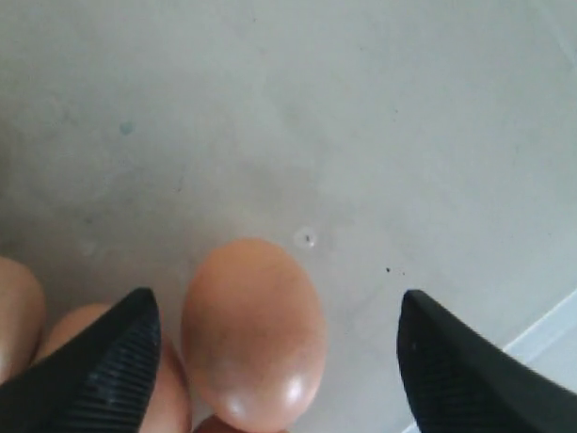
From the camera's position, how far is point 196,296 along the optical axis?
0.422 ft

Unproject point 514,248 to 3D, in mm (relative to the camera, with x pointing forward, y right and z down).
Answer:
(182, 87, 12)

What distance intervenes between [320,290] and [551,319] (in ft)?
0.323

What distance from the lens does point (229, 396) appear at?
12.3 centimetres

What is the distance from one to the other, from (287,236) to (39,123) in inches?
3.42

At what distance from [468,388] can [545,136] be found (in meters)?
0.121

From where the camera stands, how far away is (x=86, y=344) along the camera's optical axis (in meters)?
0.088

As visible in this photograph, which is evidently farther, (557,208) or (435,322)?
(557,208)

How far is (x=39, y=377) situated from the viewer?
7.7 centimetres

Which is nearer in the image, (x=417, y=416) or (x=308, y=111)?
(x=417, y=416)

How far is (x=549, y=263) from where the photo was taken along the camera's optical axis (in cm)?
18.6

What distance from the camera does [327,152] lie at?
159mm

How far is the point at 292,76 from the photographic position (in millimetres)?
151

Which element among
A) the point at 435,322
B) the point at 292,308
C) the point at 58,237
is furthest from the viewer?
the point at 58,237

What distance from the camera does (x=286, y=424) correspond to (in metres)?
0.131

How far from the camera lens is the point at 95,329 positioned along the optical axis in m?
0.093

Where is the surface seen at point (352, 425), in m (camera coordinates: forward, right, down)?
(0.189, 0.025, 0.083)

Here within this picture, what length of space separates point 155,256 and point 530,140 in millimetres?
141

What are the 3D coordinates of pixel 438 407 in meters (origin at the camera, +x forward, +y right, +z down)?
(0.101, 0.032, 0.040)

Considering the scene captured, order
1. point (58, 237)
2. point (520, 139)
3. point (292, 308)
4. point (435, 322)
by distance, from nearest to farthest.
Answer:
1. point (435, 322)
2. point (292, 308)
3. point (58, 237)
4. point (520, 139)

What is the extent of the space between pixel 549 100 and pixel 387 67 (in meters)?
0.063

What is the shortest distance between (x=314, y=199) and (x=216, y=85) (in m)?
0.051

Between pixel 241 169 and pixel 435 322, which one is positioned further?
pixel 241 169
